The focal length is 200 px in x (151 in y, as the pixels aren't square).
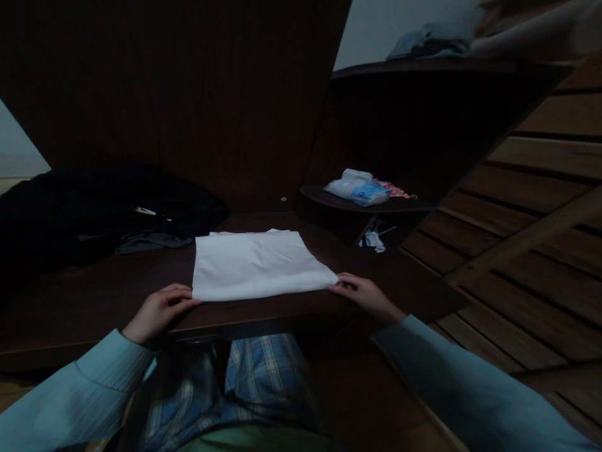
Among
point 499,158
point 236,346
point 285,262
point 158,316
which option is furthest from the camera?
point 499,158

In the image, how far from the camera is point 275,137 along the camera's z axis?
0.554m

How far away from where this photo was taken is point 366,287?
37.6cm

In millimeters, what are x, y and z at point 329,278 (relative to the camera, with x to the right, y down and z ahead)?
(47, 129, 382)

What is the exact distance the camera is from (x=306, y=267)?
396mm

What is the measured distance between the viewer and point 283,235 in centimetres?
51.5

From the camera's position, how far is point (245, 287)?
31.7 centimetres

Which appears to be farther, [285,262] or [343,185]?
[343,185]

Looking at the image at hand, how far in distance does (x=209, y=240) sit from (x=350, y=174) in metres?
0.459

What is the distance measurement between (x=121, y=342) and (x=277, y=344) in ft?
1.095

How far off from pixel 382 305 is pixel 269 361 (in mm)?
293

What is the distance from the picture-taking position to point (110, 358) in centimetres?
18.2

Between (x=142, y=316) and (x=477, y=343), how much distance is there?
1.031 m

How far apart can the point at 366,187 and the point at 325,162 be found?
0.182m

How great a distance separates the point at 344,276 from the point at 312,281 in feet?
0.203

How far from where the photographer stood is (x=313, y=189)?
626 millimetres

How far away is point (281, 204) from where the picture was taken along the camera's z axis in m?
0.686

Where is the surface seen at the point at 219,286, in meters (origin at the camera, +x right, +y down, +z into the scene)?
(-0.138, 0.137, 0.307)

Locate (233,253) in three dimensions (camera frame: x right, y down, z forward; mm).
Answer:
(-151, 84, 418)

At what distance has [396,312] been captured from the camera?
1.122 feet

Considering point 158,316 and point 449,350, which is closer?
point 158,316

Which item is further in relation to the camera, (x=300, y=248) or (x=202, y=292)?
(x=300, y=248)

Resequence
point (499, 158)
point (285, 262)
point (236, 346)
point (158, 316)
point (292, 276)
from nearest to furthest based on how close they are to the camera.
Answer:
point (158, 316)
point (292, 276)
point (285, 262)
point (236, 346)
point (499, 158)
